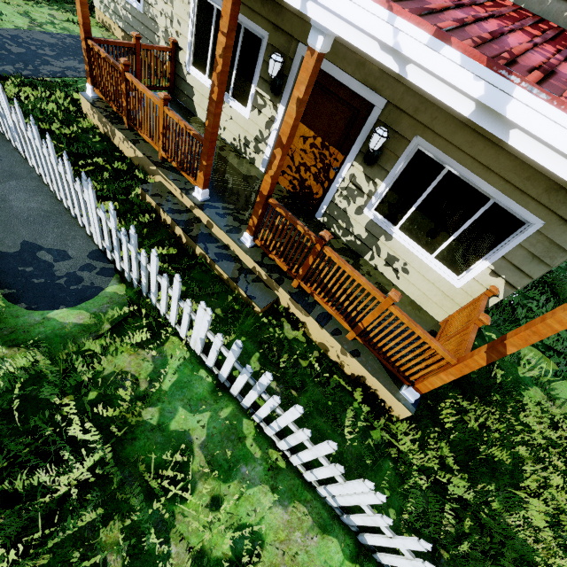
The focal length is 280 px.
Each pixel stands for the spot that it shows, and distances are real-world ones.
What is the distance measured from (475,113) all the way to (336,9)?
1370 mm

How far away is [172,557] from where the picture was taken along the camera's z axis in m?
2.58

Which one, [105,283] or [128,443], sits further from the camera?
[105,283]

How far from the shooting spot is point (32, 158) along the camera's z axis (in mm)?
4359

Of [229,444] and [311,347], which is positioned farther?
[311,347]

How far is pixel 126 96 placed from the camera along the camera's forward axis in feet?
16.1

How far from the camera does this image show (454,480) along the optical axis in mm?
3688

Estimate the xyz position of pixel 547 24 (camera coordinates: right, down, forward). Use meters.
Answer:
(2.60, -2.56, 2.80)

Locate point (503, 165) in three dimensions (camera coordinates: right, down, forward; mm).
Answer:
(2770, -1488, 3566)

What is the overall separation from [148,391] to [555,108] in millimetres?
4148

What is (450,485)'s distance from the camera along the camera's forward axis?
11.8 ft

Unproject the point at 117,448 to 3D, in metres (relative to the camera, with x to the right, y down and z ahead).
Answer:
(-1.69, 1.68, 2.89)

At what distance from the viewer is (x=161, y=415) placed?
10.2ft

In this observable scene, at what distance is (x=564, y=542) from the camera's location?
361cm

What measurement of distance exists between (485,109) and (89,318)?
4.43 m

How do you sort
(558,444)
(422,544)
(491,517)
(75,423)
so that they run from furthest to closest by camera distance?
(558,444)
(491,517)
(75,423)
(422,544)

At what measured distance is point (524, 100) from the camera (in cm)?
183

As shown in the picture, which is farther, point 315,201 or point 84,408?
point 315,201

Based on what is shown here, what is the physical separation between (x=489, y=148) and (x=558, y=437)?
492 cm

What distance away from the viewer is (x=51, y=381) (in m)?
2.87

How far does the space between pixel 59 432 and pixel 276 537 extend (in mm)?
2402

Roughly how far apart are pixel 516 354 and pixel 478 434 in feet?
9.36

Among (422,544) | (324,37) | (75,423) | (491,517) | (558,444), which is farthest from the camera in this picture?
(558,444)
